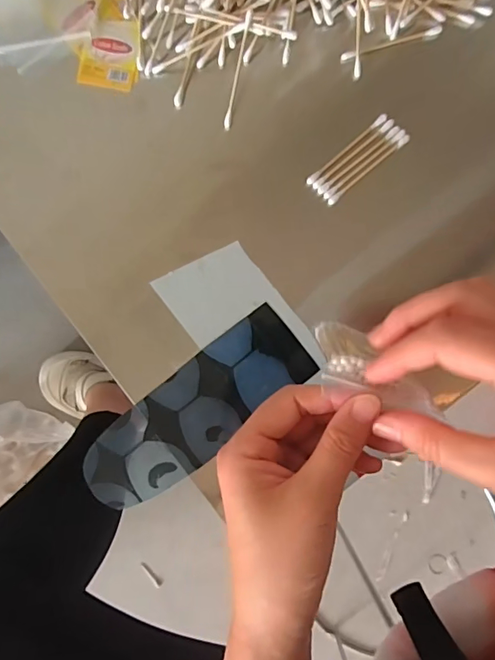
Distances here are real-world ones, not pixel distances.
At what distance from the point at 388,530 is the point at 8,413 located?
63.7 centimetres

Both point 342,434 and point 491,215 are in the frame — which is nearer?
point 342,434

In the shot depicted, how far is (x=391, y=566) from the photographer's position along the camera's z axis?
0.768 m

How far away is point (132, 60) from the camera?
1.095 ft

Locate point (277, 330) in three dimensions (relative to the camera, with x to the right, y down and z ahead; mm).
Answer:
(20, 0, 325)

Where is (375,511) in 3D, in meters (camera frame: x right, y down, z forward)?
(0.211, 0.300, 0.778)

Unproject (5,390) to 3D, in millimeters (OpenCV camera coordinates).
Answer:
(-406, 101, 791)

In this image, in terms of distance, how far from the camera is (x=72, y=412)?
740mm

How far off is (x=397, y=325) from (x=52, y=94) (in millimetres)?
284

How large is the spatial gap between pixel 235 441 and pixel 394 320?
3.92 inches

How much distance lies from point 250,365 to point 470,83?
1.030 ft

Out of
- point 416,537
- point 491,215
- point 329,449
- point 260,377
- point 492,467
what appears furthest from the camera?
point 416,537

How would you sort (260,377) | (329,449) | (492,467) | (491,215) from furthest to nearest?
1. (491,215)
2. (260,377)
3. (329,449)
4. (492,467)

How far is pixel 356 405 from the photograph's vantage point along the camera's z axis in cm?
23.0

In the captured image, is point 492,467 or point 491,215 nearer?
point 492,467

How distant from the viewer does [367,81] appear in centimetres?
40.3

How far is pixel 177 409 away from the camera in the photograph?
326 mm

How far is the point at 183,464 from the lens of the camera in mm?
323

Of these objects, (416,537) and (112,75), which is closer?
(112,75)

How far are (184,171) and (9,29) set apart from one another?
15.6 cm

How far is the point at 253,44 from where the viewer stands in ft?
1.078

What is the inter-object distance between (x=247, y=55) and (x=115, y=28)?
95mm

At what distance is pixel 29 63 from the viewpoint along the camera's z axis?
0.334 m
